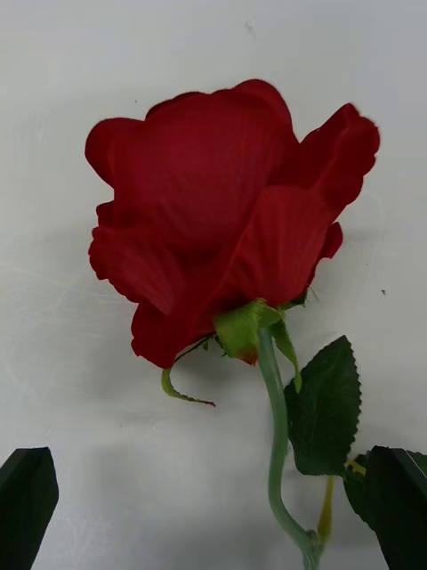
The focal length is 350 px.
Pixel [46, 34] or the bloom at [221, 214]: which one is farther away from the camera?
Pixel [46, 34].
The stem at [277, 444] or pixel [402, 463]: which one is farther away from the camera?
The stem at [277, 444].
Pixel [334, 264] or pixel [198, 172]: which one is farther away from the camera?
Pixel [334, 264].
